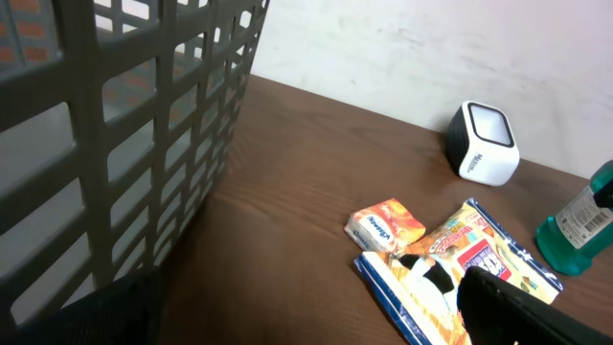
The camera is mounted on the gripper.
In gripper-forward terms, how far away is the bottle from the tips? 8.6 in or so.
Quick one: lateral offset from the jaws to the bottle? Should be 12.2 in to the right.
